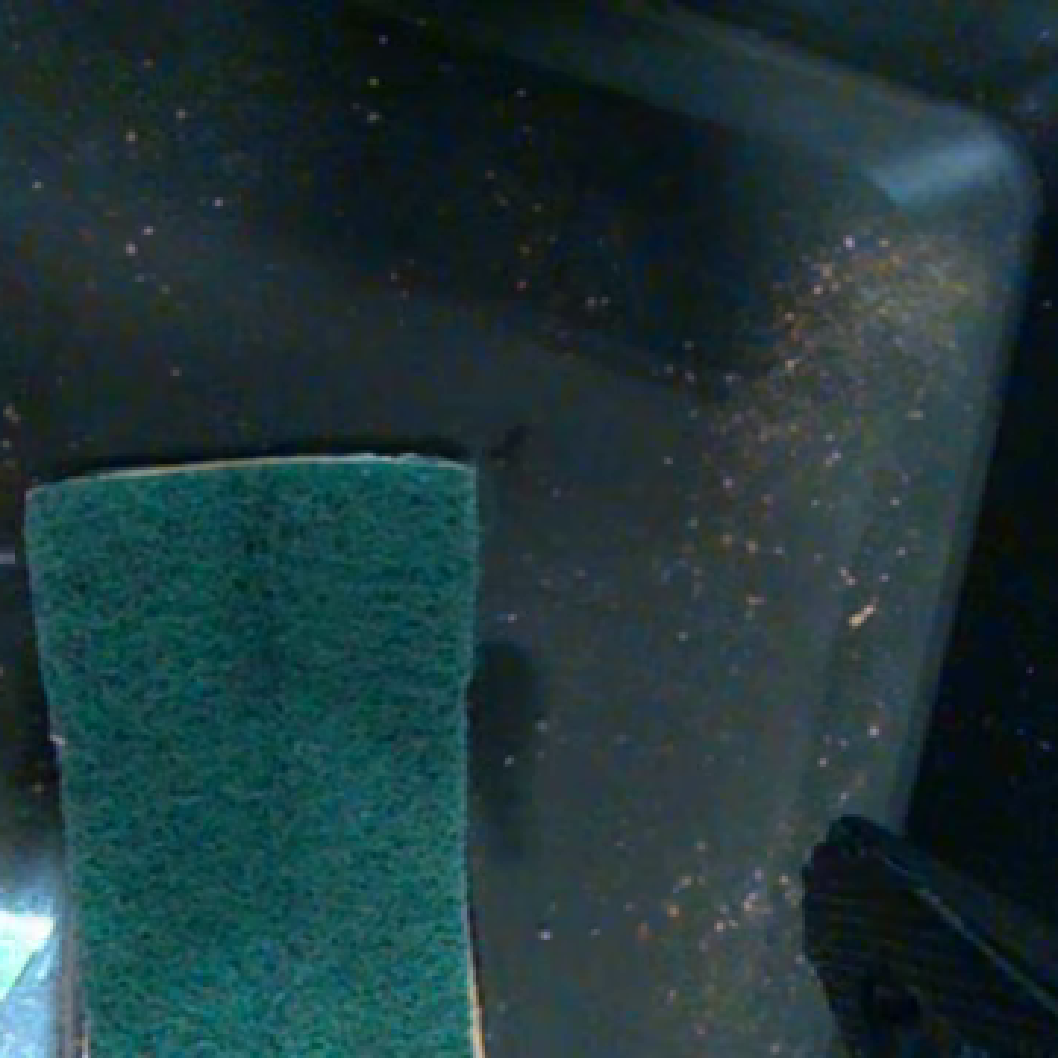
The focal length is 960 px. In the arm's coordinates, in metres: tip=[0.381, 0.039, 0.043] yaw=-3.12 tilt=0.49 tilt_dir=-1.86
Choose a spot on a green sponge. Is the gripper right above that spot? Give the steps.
Green sponge: at (257, 733)
Spot straight below the gripper: (349, 779)
Gap right in the picture ≈ -0.013 m
Gap up in the picture ≈ 0.006 m
Picture right, in the arm's axes = (cos(yaw), sin(yaw)) = (cos(-3.12), sin(-3.12)) = (-1.000, -0.022)
Picture up, in the arm's axes = (-sin(yaw), cos(yaw)) = (0.022, -1.000)
Move = gap right × picture right + gap up × picture up = -0.013 × (-1.000, -0.022) + 0.006 × (0.022, -1.000) = (0.013, -0.006) m
Goal = tip + move = (0.381, 0.039) + (0.013, -0.006) = (0.394, 0.033) m
Distance to move = √(0.013² + (-0.006)²) = 0.014 m
Lined up (within 0.02 m)? 0.014 < 0.02, so yes
